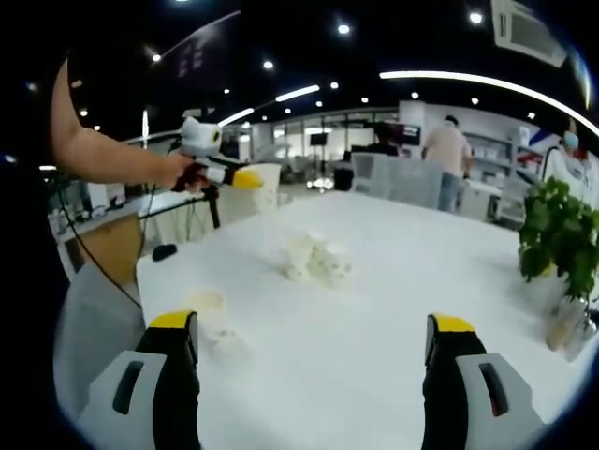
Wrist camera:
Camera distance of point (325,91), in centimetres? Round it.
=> Approx. 462 centimetres.
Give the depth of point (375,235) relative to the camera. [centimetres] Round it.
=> Approx. 63 centimetres.
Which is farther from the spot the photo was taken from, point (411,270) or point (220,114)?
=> Point (220,114).
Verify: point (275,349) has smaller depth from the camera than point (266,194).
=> Yes.
